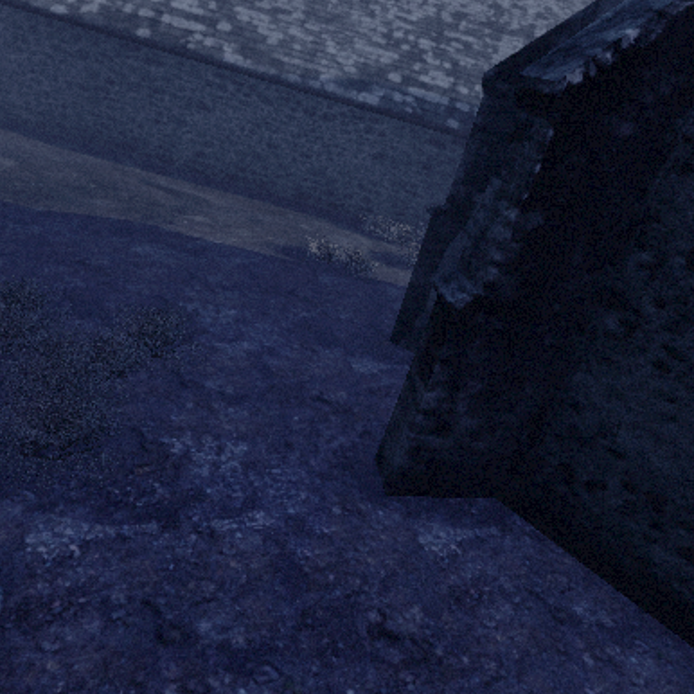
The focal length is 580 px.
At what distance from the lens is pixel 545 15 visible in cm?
1654

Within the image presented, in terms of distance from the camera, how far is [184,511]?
17.0 feet

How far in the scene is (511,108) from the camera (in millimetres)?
7444

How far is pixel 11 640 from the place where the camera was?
3863 millimetres

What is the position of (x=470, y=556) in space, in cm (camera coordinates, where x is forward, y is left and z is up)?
(544, -121, -204)

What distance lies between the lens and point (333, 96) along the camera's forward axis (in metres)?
14.7

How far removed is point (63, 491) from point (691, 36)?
624 cm

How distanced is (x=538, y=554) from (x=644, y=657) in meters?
1.25

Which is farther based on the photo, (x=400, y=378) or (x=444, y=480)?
(x=400, y=378)

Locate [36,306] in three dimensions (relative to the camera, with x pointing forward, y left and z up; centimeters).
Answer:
(751, 386, 49)

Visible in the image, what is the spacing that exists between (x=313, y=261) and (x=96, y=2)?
29.9 feet

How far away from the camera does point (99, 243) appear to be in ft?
33.3

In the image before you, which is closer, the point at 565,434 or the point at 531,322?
the point at 531,322

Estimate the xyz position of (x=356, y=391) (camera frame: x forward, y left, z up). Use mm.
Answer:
(7734, -161, -606)

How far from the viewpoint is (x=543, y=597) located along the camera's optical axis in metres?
5.16

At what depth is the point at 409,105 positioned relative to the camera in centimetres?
1480

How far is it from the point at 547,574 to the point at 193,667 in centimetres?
337

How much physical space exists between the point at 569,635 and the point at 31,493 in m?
4.78

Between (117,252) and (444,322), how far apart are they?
6.82 meters

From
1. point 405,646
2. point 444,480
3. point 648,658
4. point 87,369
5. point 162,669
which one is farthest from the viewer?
point 87,369

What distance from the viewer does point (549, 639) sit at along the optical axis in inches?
187

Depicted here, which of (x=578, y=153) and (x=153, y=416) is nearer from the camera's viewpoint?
(x=578, y=153)

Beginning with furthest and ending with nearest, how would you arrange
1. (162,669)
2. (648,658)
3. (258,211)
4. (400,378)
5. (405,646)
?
(258,211), (400,378), (648,658), (405,646), (162,669)
